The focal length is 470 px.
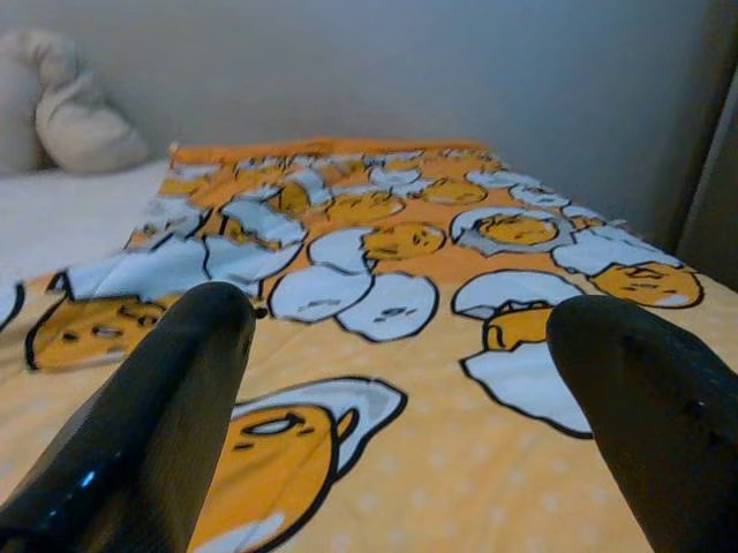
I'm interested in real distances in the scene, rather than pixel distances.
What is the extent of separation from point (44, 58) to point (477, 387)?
1.14m

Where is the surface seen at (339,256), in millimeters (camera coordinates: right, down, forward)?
(-35, -22, 598)

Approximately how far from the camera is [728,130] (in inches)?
44.20

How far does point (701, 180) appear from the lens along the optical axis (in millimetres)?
1206

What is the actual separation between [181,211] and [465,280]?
1.710 ft

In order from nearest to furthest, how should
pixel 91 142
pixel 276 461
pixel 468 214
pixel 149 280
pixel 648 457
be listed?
pixel 648 457 → pixel 276 461 → pixel 149 280 → pixel 468 214 → pixel 91 142

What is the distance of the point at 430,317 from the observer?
1.477 feet

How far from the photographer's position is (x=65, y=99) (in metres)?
1.03

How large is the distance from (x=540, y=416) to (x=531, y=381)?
0.04m

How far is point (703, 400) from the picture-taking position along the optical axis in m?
0.06

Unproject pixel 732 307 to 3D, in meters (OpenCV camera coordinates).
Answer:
(0.350, 0.031, 0.447)

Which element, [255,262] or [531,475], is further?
[255,262]

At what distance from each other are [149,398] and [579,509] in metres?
0.28

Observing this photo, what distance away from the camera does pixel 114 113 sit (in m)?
1.11

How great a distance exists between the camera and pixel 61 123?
3.378ft

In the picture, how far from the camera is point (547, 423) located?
32.1cm

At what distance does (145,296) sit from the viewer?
1.465 feet

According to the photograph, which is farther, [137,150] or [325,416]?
[137,150]

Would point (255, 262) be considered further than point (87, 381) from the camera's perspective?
Yes

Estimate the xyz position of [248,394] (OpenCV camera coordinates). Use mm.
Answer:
(-91, 93, 361)

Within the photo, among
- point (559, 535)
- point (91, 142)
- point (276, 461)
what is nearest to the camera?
point (559, 535)

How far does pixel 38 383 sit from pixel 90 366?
0.03 m

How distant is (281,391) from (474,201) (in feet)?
1.71
